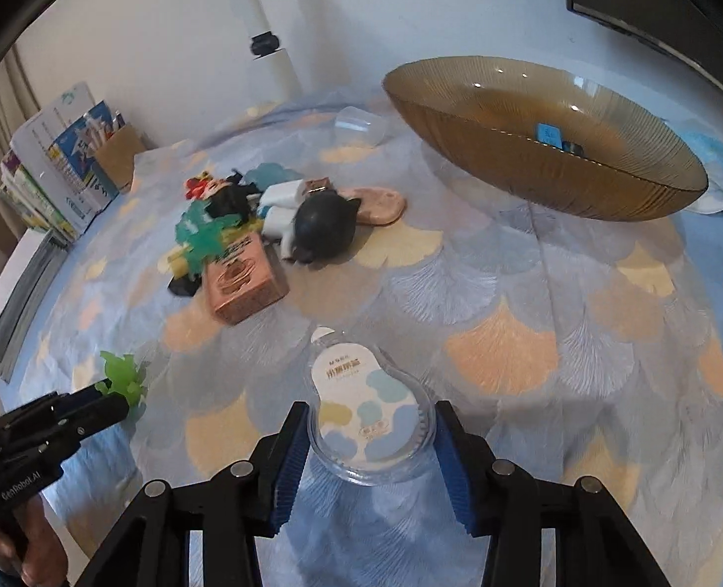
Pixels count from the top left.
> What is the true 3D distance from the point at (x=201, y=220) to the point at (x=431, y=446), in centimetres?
19.6cm.
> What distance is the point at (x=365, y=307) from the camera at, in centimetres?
16.1cm.
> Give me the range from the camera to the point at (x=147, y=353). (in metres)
0.179m.
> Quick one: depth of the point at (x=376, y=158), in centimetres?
25.8cm.
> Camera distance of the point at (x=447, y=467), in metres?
0.082m.
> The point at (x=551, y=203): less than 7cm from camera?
No.
